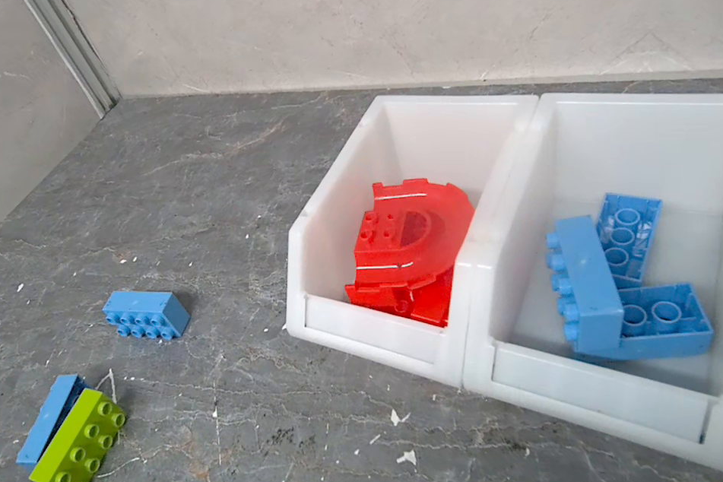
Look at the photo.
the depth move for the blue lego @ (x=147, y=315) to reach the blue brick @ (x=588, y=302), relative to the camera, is closer
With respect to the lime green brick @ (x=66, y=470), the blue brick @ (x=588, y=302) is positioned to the right in the frame.
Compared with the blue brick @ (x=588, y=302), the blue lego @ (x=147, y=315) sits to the left in the photo.
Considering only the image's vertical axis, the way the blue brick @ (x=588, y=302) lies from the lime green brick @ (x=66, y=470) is up.
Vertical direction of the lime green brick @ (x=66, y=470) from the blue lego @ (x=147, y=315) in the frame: down
